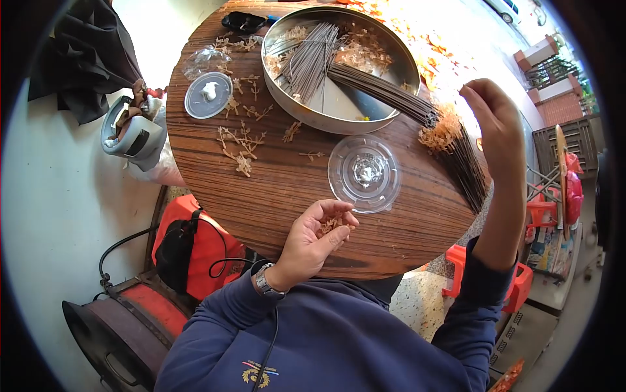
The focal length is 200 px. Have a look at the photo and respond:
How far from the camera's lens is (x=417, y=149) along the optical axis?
1.148 feet

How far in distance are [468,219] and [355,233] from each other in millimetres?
309

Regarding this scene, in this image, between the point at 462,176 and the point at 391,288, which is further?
the point at 391,288

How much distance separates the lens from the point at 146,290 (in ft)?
1.772

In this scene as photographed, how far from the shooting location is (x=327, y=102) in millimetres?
327

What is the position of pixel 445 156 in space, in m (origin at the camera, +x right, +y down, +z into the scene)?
(0.298, -0.095, 0.346)

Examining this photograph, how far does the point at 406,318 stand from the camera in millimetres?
1066

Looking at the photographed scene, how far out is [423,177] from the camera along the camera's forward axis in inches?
13.83

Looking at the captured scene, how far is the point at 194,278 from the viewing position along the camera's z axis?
0.544m

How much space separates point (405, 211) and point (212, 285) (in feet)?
1.935

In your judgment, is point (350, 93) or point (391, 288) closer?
point (350, 93)

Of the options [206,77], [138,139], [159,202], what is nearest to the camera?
[206,77]

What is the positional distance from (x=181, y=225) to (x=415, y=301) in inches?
54.22

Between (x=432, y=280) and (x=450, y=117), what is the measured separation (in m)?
1.186

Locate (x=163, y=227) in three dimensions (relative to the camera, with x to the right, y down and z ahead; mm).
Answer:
(-486, 91, 545)

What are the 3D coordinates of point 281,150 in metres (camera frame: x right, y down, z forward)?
(-0.043, -0.085, 0.326)

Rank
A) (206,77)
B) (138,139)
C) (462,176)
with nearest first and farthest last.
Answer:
(206,77) → (462,176) → (138,139)

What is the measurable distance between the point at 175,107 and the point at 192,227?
35.2 centimetres

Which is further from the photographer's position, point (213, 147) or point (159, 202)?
point (159, 202)

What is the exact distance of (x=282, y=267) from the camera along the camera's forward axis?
0.901 feet

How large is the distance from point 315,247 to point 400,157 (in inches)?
9.33

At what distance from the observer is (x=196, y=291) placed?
547mm

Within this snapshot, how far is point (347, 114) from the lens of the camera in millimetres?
333
